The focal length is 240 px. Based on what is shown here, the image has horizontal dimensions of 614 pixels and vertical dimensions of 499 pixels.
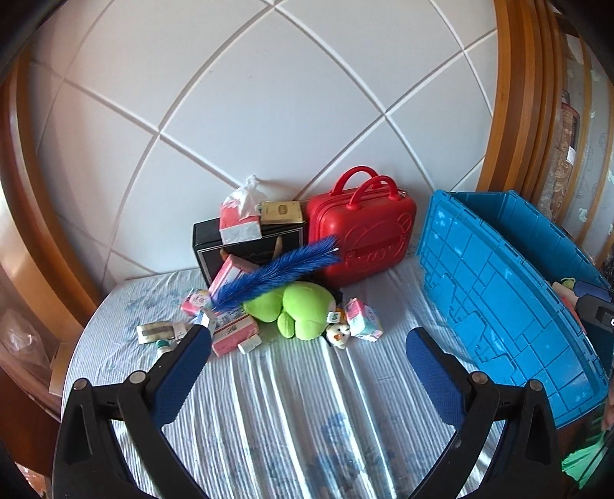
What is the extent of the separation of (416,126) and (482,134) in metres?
0.34

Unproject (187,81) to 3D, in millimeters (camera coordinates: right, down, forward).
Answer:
(-277, -412, 376)

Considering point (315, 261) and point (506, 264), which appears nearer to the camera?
point (506, 264)

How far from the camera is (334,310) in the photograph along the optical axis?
0.52 m

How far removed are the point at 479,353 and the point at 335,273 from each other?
0.40 meters

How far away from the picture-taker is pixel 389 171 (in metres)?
0.66

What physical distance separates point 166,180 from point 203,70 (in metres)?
0.30

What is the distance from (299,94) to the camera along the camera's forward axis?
46.6cm

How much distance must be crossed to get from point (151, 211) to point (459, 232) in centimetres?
77.3

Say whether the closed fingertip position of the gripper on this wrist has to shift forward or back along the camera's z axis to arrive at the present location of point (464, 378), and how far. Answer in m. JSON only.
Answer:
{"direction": "back", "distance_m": 0.064}

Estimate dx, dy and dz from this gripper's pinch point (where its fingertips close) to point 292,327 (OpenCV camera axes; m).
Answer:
(-0.030, 0.114, 0.376)

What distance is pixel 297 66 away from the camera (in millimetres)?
418

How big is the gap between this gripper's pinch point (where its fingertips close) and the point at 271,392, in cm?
38.3

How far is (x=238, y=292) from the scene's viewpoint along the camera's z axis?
19.98 inches

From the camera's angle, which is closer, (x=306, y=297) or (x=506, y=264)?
(x=506, y=264)

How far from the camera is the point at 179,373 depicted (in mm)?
78

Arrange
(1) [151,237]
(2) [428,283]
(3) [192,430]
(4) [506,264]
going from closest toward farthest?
(4) [506,264]
(3) [192,430]
(2) [428,283]
(1) [151,237]

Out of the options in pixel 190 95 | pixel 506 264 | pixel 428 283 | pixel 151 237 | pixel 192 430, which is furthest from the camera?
pixel 151 237

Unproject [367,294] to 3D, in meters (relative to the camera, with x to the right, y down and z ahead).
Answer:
(0.164, 0.093, 0.627)

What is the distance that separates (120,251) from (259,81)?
656 mm

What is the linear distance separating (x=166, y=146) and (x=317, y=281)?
52.5 cm

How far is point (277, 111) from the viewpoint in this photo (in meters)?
0.48

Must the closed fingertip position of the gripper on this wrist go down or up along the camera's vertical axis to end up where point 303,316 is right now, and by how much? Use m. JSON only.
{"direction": "down", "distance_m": 0.084}

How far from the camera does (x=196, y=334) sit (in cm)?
9.7

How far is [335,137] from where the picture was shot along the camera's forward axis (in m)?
0.56

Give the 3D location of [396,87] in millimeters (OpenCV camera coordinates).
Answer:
(244, -472, 483)

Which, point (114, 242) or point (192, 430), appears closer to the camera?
point (192, 430)
